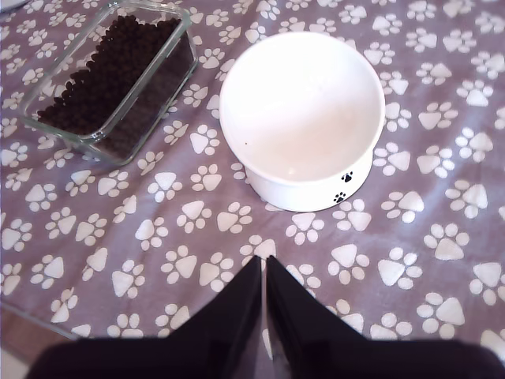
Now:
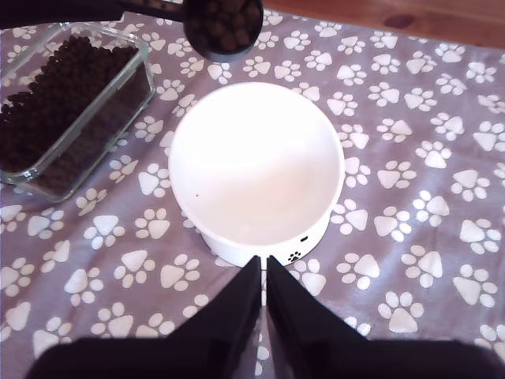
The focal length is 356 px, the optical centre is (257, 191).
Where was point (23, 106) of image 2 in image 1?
[83, 82]
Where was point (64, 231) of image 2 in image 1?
[129, 189]
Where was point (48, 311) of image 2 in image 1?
[123, 255]
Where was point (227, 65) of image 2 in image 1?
[263, 29]
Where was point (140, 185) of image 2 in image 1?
[193, 145]
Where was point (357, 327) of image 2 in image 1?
[403, 257]
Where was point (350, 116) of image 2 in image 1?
[388, 64]
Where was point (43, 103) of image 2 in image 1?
[100, 79]
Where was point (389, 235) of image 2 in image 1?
[432, 172]
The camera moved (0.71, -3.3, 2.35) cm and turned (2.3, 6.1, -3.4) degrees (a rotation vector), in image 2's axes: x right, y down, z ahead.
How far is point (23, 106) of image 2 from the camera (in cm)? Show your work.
Match in image 1: (83, 82)
Lens distortion: small
Without the rotation = (83, 82) rotated by (-2.3, -6.1, 3.4) degrees = (43, 80)
Shift in y = 80 - 106 = -26 px
Pixels from centre = 80 - 191 = -111 px
Depth = (focal length * move down - pixels from centre * move ahead) / shift = (356 * (-3.3) - (-111) * 2.35) / (-26) = (-1174.8 - (-260.85)) / (-26) = -913.95 / (-26) = 35.2 cm
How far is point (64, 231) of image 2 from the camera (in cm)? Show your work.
Match in image 1: (129, 189)
Lens distortion: small
Without the rotation = (129, 189) rotated by (-2.3, -6.1, 3.4) degrees = (84, 194)
Shift in y = 194 - 231 = -37 px
Pixels from centre = 194 - 191 = 3 px
Depth = (focal length * move down - pixels from centre * move ahead) / shift = (356 * (-3.3) - 3 * 2.35) / (-37) = (-1174.8 - 7.05) / (-37) = -1181.85 / (-37) = 31.9 cm
